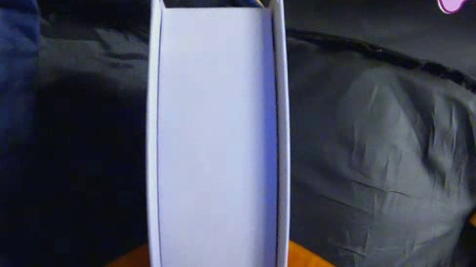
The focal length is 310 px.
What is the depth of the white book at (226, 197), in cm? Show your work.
True span: about 4.2 cm
Edge pixels: (147, 197), (290, 197)
Span in the image = 290 - 147 = 143 px
Depth = focal length * true span / span in the image = 310 * 4.2 / 143 = 9.1 cm
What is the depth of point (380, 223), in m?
0.140
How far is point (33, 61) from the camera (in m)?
0.150
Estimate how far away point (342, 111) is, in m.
0.154
